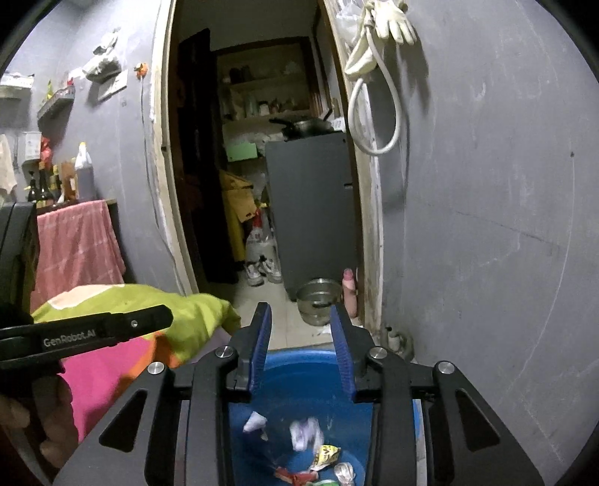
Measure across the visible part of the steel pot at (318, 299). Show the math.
True size ≈ 22.9 cm
Opposite edges: (305, 322), (327, 279)
Apparent size = √((327 - 305)² + (322 - 279)²) = 48 px
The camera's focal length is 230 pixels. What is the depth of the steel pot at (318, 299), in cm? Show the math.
Distance = focal length × true size / apparent size = 230 × 22.9 / 48 = 109.7 cm
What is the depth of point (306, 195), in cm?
107.0
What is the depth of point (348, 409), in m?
0.31
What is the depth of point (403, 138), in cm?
61.9
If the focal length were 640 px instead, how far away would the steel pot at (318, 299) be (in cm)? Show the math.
Distance = focal length × true size / apparent size = 640 × 22.9 / 48 = 305.3 cm
